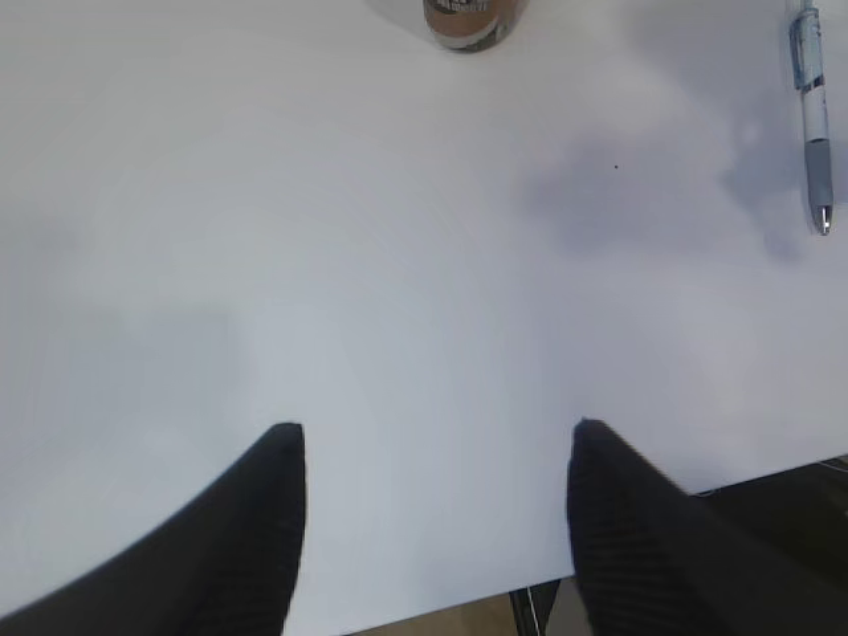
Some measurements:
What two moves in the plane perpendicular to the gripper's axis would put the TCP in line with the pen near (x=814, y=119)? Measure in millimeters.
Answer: 222 millimeters to the right and 32 millimeters up.
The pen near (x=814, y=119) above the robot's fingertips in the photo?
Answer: Yes.
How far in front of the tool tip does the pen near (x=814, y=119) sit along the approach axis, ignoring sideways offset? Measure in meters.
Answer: ~0.295 meters.
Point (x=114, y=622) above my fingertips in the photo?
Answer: No.
